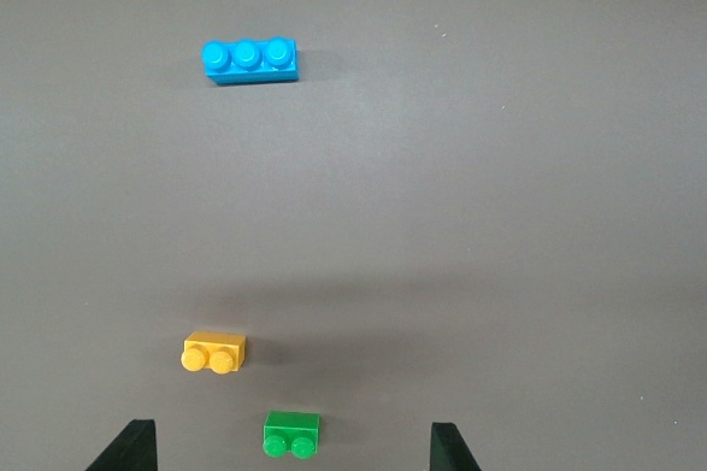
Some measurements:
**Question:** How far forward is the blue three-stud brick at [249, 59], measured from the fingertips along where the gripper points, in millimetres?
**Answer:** 315

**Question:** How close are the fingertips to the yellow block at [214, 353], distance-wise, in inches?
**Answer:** 14.4

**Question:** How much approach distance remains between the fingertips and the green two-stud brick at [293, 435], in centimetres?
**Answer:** 35.3

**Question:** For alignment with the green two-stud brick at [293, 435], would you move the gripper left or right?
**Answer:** left

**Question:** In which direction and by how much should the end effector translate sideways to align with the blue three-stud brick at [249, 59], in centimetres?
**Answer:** 6.5 to the left

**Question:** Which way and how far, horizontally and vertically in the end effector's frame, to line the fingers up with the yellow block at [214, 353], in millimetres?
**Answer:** 111 to the left and 73 down

